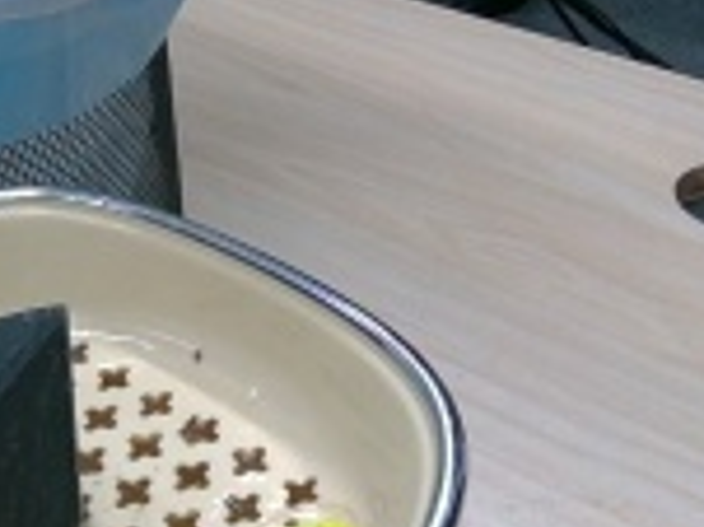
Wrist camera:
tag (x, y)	Not visible.
